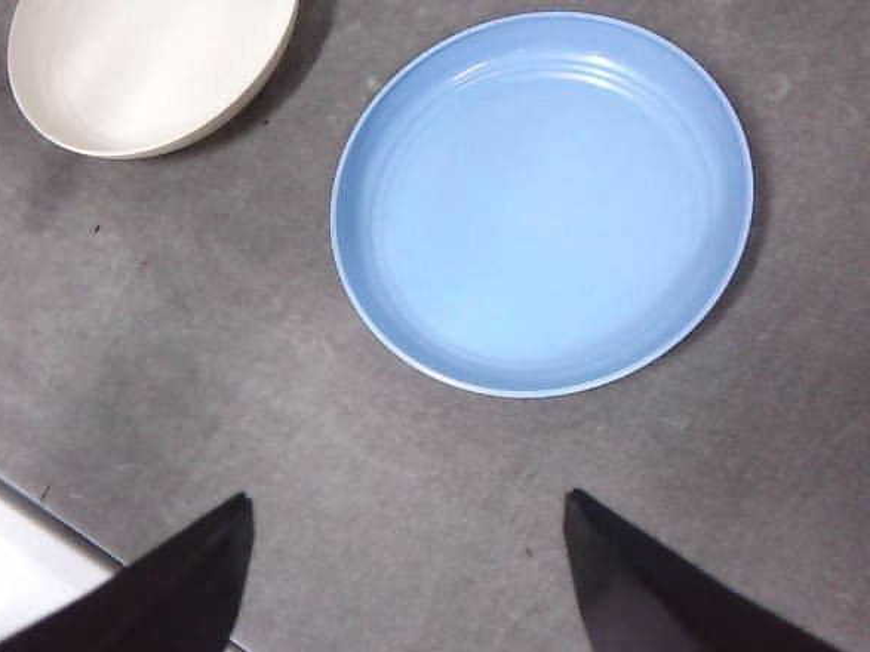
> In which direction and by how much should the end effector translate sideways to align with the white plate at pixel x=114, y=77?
left by 18.5 cm
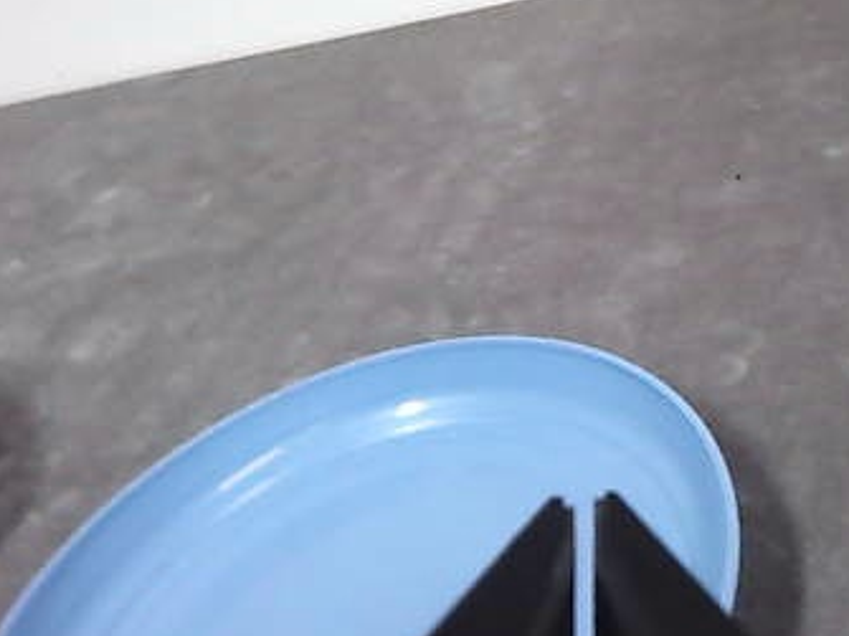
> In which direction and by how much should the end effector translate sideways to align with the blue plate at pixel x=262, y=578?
left by 9.0 cm
